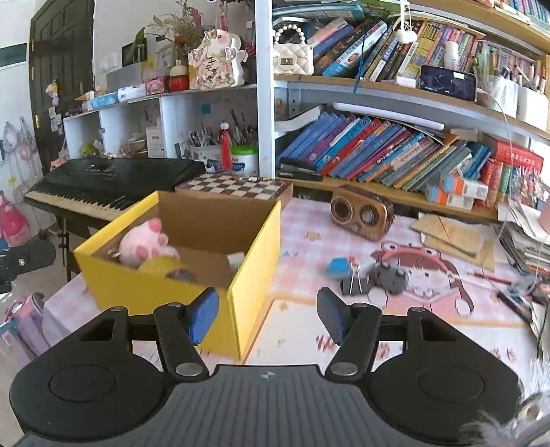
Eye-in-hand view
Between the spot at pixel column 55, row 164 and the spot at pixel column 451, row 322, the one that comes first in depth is the spot at pixel column 451, row 322.
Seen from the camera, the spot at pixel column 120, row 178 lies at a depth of 77.2 centimetres.
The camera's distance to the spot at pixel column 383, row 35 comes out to 51.7 centimetres.
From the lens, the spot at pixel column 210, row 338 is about 27.9 centimetres away.
